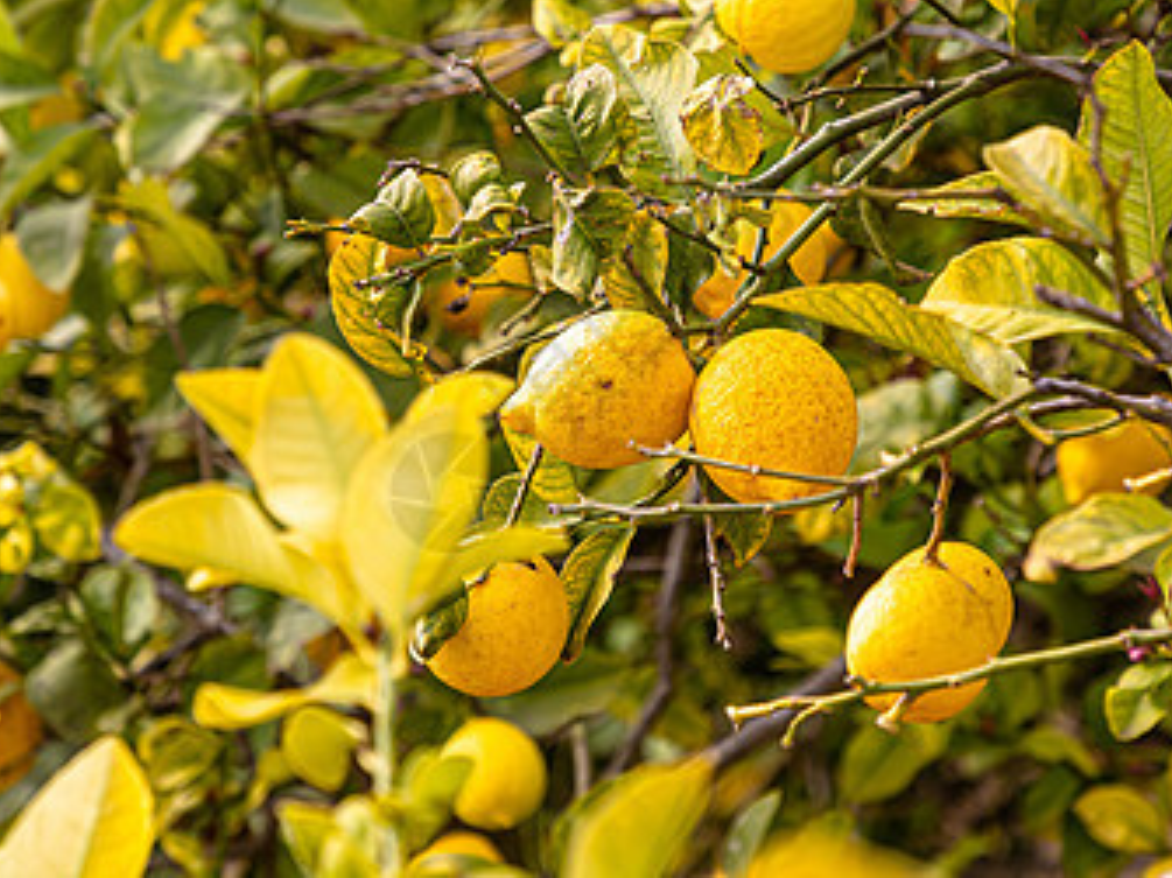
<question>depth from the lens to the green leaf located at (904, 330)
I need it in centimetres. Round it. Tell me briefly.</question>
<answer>The depth of the green leaf located at (904, 330) is 87cm.</answer>
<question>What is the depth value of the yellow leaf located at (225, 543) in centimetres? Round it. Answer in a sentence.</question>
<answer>The range from the camera to the yellow leaf located at (225, 543) is 72cm.</answer>
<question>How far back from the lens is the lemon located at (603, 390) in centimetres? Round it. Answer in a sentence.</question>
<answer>From the lens, the lemon located at (603, 390) is about 88cm away.</answer>
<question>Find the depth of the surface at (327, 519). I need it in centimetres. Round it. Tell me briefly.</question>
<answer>The surface at (327, 519) is at a depth of 71cm.</answer>
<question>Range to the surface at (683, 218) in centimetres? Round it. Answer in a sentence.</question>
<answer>Along the camera's viewing axis, the surface at (683, 218) is 96cm out.</answer>
